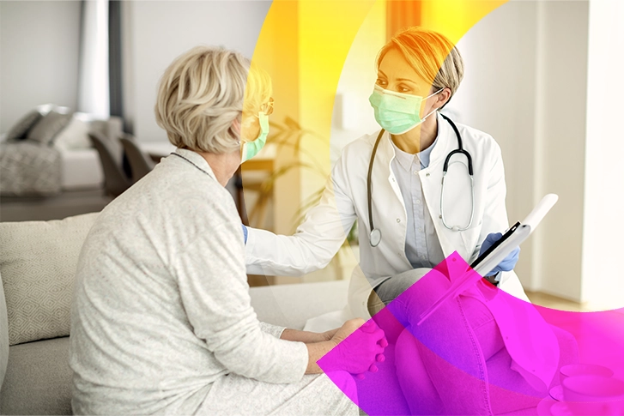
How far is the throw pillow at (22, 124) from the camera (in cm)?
543.0
